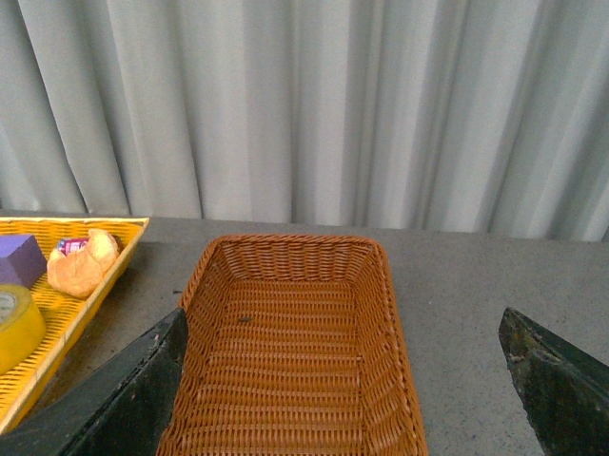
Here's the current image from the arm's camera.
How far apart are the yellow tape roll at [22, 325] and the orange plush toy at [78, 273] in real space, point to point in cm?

9.4 cm

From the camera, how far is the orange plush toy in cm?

49.6 cm

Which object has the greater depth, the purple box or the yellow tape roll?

The purple box

